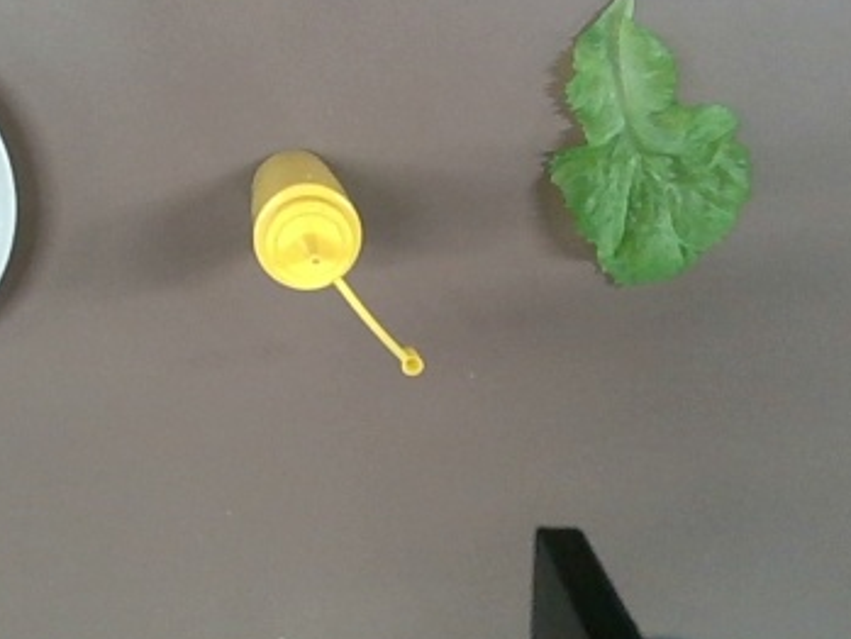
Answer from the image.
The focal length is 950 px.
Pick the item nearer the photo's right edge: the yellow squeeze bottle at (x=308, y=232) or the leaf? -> the leaf
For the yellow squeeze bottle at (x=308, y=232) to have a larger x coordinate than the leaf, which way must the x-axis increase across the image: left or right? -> left
